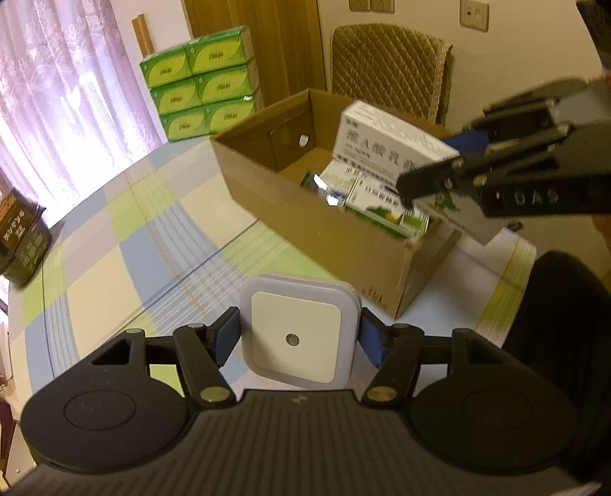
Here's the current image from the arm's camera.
Estimate how far from the lens the point at x=198, y=366 is.
7.1 cm.
Can you tell how far the point at x=329, y=256 is from the camera?
33.2 cm.
Find the distance between the point at x=198, y=366 and the point at x=329, y=256.
26.9 cm.
